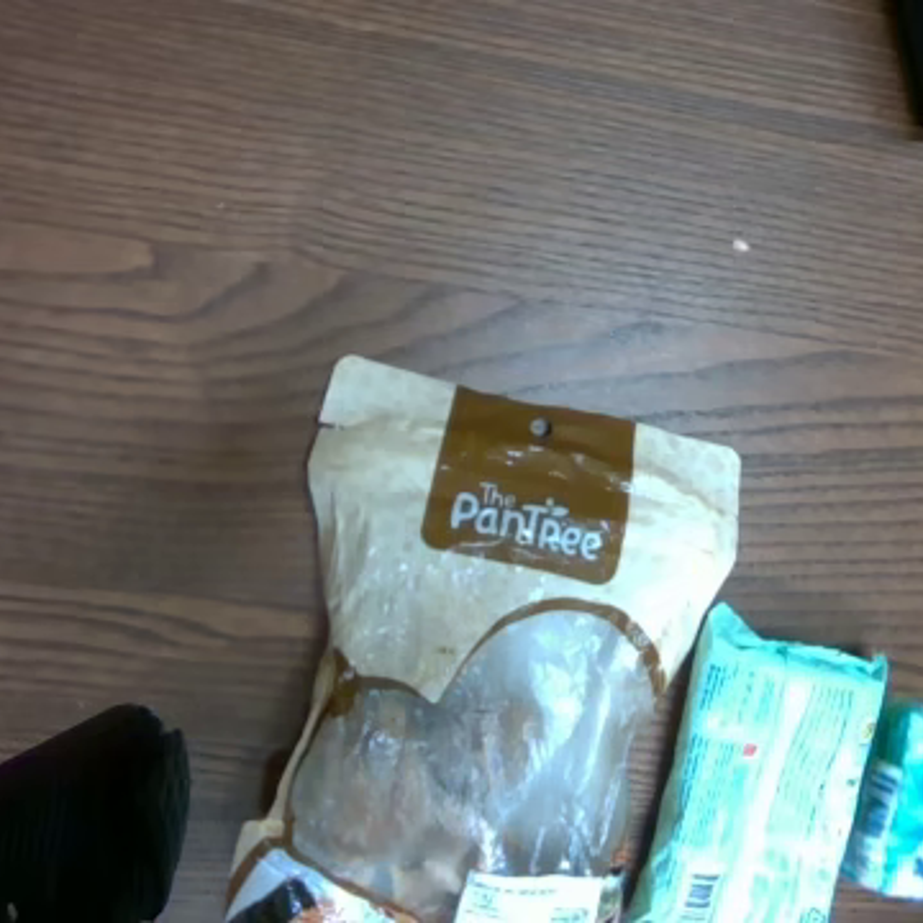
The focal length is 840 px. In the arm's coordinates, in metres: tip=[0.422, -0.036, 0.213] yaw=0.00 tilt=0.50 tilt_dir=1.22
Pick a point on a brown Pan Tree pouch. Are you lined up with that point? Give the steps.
Brown Pan Tree pouch: pixel (526, 524)
Where the gripper would land: (469, 570)
Offset right in the picture ≈ 0.020 m
Offset up in the picture ≈ 0.015 m
Picture right, in the arm's axes = (cos(yaw), sin(yaw)) = (cos(0.00), sin(0.00)) = (1.000, 0.000)
Picture up, in the arm's axes = (-sin(yaw), cos(yaw)) = (0.000, 1.000)
Move = offset right × picture right + offset up × picture up = 0.020 × (1.000, 0.000) + 0.015 × (0.000, 1.000) = (0.020, 0.015) m
Target = tip + move = (0.422, -0.036) + (0.020, 0.015) = (0.442, -0.021) m
Distance to move = √(0.020² + 0.015²) = 0.025 m
Lined up (within 0.02 m)? 0.025 ≥ 0.02, so no
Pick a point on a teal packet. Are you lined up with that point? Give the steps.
Teal packet: pixel (783, 708)
Where the gripper would land: (469, 570)
Offset right in the picture ≈ 0.115 m
Offset up in the picture ≈ -0.052 m
Picture right, in the arm's axes = (cos(yaw), sin(yaw)) = (cos(0.00), sin(0.00)) = (1.000, 0.000)
Picture up, in the arm's axes = (-sin(yaw), cos(yaw)) = (0.000, 1.000)
Move = offset right × picture right + offset up × picture up = 0.115 × (1.000, 0.000) + (-0.052) × (0.000, 1.000) = (0.115, -0.052) m
Target = tip + move = (0.422, -0.036) + (0.115, -0.052) = (0.537, -0.088) m
Distance to move = √(0.115² + (-0.052)²) = 0.126 m
Lined up (within 0.02 m)? 0.126 ≥ 0.02, so no
